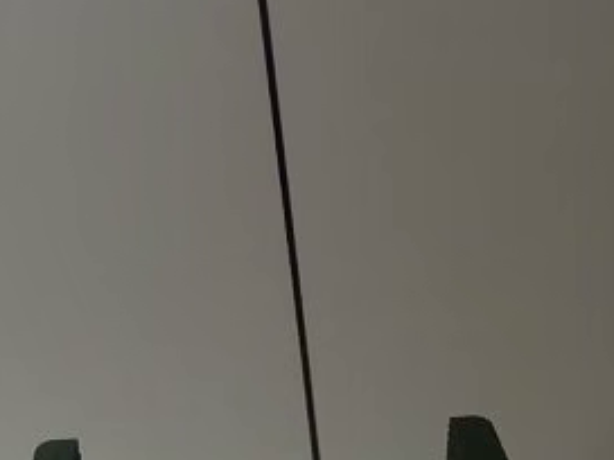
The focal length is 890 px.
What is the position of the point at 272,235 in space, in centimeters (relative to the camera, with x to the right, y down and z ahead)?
(-2.0, 0.3, 48.4)

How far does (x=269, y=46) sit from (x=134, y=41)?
6.8cm

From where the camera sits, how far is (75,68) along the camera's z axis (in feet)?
1.455

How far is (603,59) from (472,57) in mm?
66

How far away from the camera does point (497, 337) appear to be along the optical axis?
0.515 m

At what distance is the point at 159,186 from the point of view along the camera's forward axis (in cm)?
47.0

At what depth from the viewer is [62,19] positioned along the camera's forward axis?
0.433 meters

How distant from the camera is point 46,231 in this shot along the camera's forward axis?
479 mm

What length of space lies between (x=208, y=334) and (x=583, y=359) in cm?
21.5

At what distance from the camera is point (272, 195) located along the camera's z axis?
0.474 metres

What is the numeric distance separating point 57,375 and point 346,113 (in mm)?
228

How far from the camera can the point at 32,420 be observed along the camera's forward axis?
52.9cm

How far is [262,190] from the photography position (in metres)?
0.473

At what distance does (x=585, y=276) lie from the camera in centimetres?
50.2

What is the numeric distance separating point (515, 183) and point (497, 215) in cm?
2.0

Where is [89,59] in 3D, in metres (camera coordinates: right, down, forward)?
(-0.111, -0.087, 0.442)

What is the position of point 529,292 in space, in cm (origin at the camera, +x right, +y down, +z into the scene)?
(12.2, 3.4, 50.5)

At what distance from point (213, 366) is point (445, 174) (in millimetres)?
172
